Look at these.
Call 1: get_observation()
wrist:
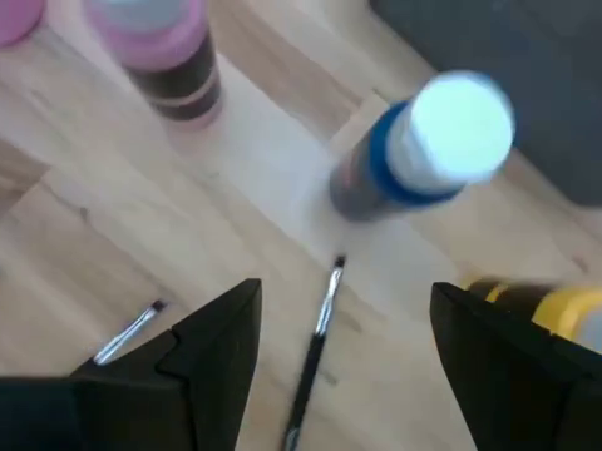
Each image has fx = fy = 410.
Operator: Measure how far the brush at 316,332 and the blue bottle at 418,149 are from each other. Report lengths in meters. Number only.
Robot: 0.116
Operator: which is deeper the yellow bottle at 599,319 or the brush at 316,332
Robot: brush
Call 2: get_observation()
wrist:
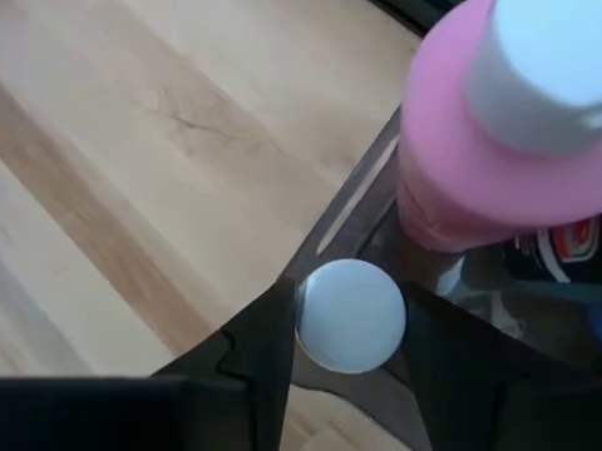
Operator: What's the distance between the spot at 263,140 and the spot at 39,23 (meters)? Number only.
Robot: 0.184
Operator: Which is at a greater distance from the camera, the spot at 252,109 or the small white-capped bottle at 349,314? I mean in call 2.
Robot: spot at 252,109
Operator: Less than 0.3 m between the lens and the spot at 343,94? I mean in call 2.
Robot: Yes.
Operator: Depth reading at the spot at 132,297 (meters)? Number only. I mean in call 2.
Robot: 0.242
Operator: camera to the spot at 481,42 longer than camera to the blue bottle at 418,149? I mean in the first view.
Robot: Yes.
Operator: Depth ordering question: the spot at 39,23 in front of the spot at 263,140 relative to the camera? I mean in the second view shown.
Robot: No.
